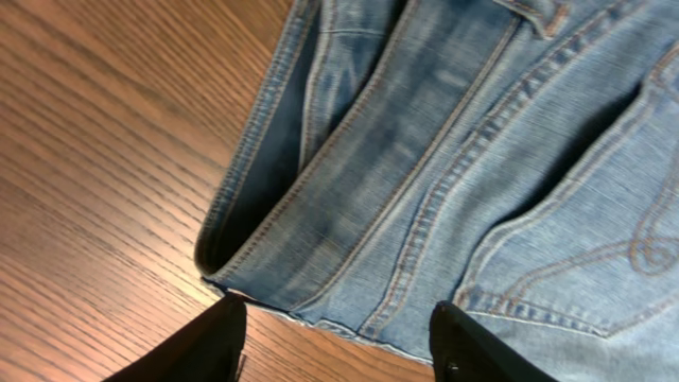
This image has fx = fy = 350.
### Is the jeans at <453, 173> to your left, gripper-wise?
No.

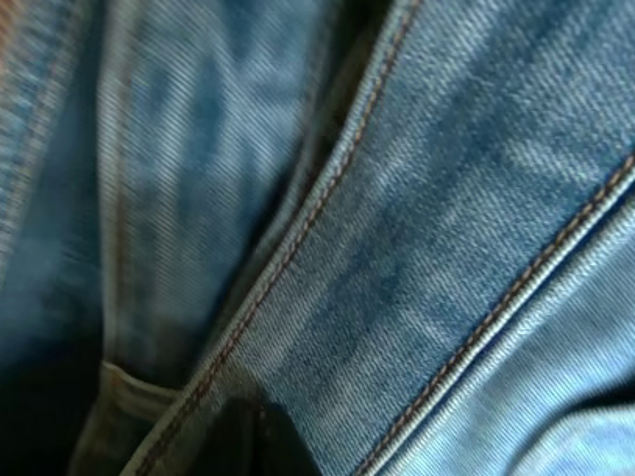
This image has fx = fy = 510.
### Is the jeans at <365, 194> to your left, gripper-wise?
No.

